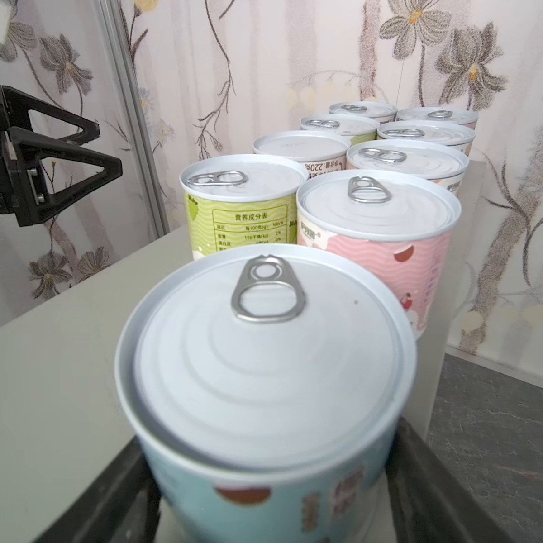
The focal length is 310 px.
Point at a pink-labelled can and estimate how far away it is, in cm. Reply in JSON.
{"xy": [432, 161], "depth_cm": 19.8}
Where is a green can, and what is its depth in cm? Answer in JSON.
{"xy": [260, 195], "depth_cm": 15.2}
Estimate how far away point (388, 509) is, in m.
0.10
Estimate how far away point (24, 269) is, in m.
0.64
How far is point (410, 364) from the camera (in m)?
0.07
